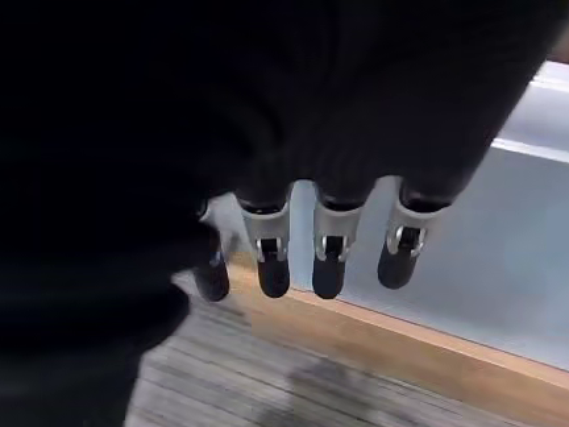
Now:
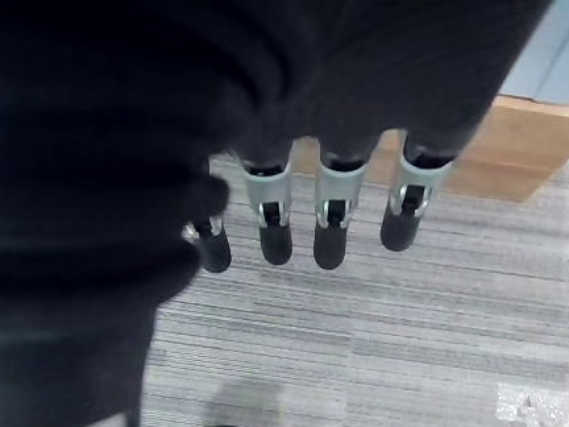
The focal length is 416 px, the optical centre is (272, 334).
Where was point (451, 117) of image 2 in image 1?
on the gripper
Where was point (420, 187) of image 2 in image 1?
on the gripper
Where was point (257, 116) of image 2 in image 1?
on the gripper
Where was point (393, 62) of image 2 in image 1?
on the gripper
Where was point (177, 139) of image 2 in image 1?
on the gripper
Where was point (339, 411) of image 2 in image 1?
out of view
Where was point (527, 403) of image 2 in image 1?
out of view
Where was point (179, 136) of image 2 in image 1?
on the gripper
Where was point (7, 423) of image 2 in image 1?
on the gripper
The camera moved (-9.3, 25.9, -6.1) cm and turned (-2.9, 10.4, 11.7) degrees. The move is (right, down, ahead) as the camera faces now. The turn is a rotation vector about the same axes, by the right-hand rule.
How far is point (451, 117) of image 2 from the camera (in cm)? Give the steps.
Same point in image 1: it moves with the camera, so can't triangulate
Depth: about 9.5 cm
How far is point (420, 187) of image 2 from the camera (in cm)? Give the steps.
Same point in image 1: it moves with the camera, so can't triangulate
Depth: about 14.8 cm
